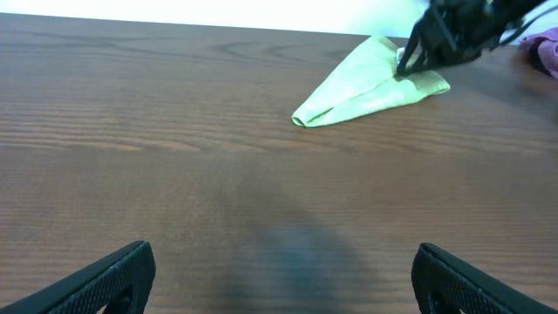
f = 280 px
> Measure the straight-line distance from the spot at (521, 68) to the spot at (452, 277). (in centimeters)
68.6 cm
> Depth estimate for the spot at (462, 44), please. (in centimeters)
33.7 cm
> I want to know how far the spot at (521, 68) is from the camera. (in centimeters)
56.0 cm
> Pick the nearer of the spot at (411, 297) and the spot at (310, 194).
The spot at (411, 297)
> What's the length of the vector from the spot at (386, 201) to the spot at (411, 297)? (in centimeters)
9.5 cm
